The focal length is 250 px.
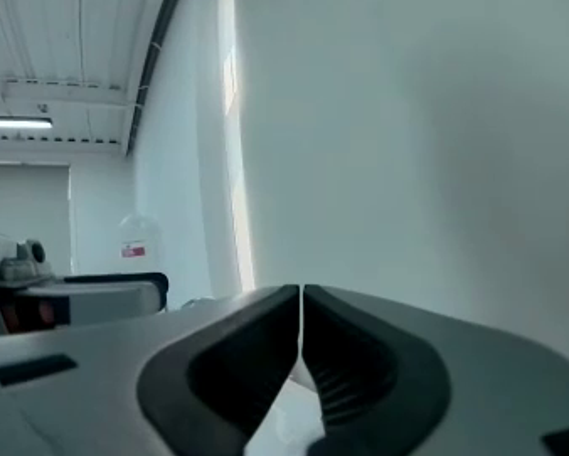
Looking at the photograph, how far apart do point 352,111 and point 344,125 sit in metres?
0.039

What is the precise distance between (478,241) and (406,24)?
1.475 ft

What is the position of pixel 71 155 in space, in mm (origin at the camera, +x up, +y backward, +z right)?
(982, -3500, -3607)

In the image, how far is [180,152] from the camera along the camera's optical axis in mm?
1104

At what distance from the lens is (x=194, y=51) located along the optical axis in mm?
883

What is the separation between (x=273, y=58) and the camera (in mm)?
739

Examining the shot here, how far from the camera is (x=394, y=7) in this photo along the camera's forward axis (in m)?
0.381

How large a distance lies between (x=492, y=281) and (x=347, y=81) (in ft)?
1.703

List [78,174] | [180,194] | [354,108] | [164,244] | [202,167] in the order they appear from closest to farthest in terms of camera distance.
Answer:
[354,108] < [202,167] < [180,194] < [164,244] < [78,174]

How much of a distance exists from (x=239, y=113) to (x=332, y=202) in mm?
591

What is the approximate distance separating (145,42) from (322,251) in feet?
6.993

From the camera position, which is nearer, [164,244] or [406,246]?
[406,246]

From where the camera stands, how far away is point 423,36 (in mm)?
358

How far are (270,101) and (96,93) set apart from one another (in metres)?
2.840

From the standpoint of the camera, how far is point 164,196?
1.494 meters

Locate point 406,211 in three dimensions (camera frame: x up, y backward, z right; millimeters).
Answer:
(25, -477, 240)

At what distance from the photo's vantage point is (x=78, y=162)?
357.1cm

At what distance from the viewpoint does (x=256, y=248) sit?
95.0 cm

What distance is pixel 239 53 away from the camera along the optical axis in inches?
36.00

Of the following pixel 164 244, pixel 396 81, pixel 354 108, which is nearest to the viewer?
pixel 396 81

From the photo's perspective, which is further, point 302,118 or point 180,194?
point 180,194

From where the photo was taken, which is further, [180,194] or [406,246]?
[180,194]

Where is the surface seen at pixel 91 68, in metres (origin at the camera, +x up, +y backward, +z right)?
(1.494, -1.928, -2.049)
